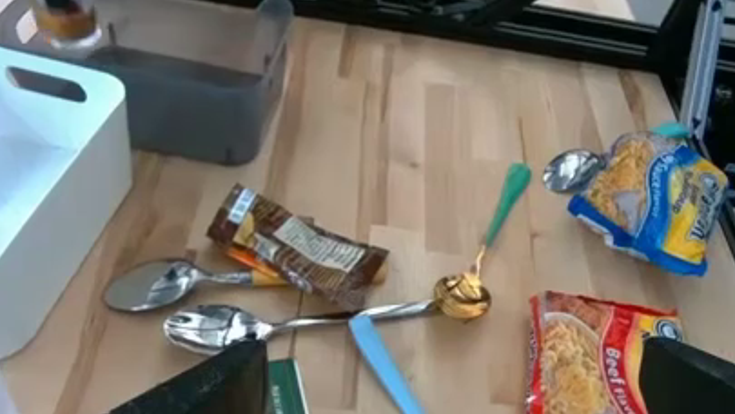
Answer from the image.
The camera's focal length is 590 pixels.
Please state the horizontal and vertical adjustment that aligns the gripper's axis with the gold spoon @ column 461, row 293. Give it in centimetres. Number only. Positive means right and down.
3.0, 11.0

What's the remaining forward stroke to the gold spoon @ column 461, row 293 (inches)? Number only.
11.4

